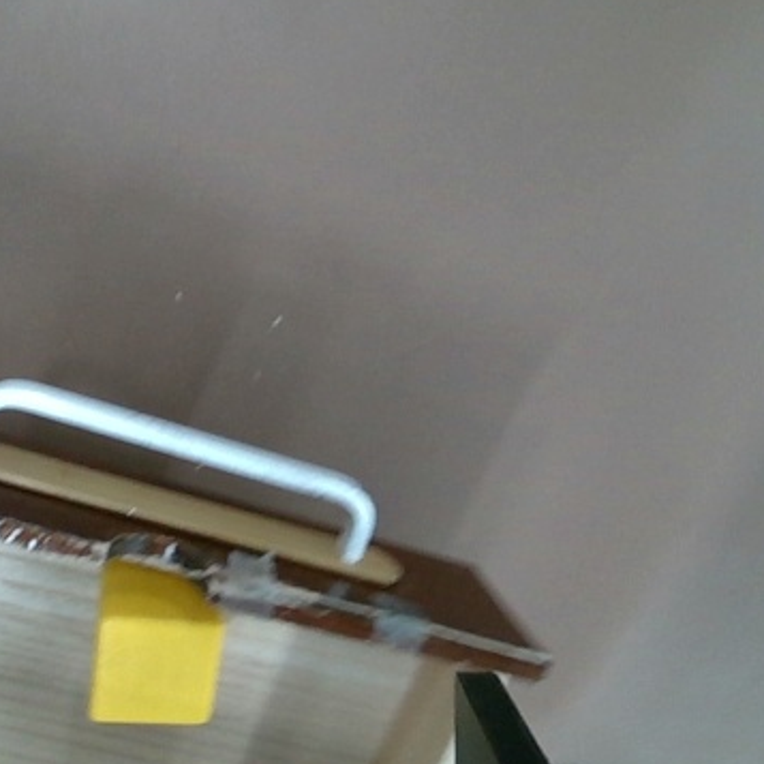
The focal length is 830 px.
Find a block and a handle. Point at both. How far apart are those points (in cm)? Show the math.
Block: at (159, 658), depth ≈ 32.4 cm
Handle: at (187, 448), depth ≈ 31.8 cm
Difference in the image plane ≈ 8.4 cm
Depth difference = 32.4 - 31.8 = 0.6 cm
Total distance = √(difference in the image plane² + depth difference²) = √(8.4² + 0.6²) = 8.4 cm
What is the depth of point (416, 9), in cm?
40.6
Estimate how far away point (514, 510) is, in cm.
52.2
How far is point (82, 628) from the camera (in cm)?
37.1
